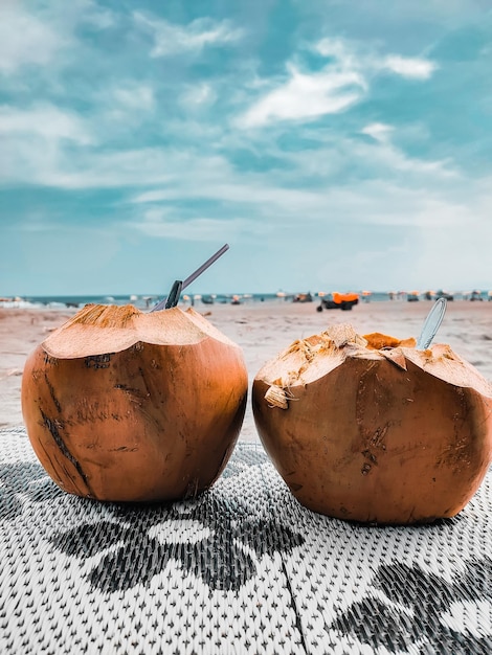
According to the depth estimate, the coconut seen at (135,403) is 0.480 m from the camera.
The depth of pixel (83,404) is 0.483 m.
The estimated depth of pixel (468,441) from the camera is 0.481 m.
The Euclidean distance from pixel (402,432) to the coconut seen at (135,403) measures 0.195 m.
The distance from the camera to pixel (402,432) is 0.473 m.
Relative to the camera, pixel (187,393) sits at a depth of 0.488 m.
